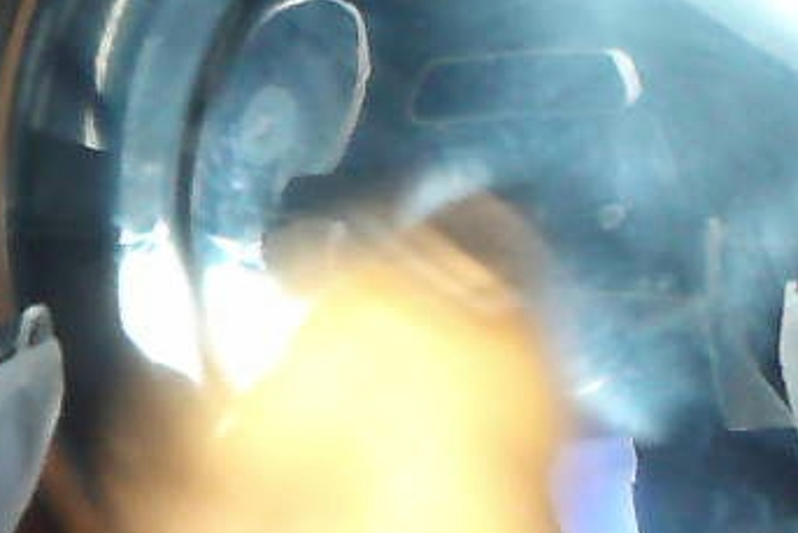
<question>whats the distance to the blurry orange-brown potato at 331,478 from the gripper fingers</question>
<answer>about 4.2 cm</answer>
